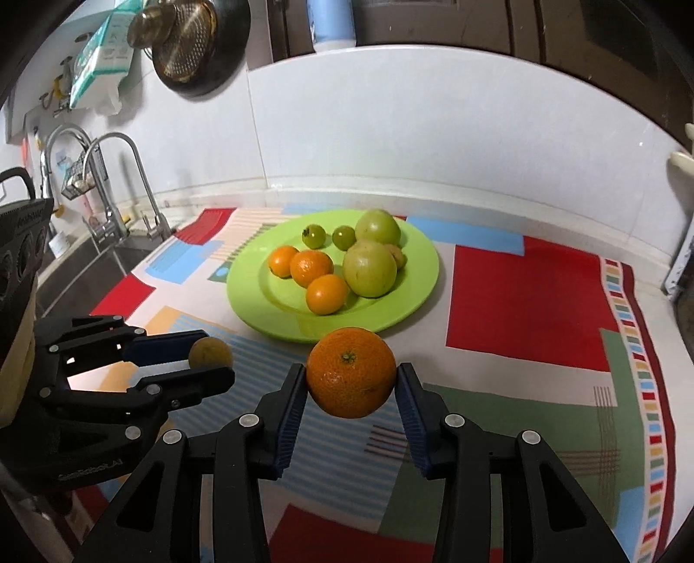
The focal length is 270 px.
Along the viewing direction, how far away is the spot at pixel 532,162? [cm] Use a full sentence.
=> Measured from the camera, the spot at pixel 532,162 is 24.0 cm away.
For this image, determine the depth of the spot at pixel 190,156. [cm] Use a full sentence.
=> The estimated depth of the spot at pixel 190,156 from the camera is 39.8 cm.
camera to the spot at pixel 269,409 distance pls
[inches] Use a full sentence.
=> Looking through the camera, the spot at pixel 269,409 is about 3.3 in away.
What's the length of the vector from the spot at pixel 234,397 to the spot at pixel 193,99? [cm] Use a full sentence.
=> The spot at pixel 234,397 and the spot at pixel 193,99 sit about 48.0 cm from each other.
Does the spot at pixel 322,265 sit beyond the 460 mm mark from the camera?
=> No.
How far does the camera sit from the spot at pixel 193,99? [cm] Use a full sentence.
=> From the viewpoint of this photo, the spot at pixel 193,99 is 30.7 cm away.
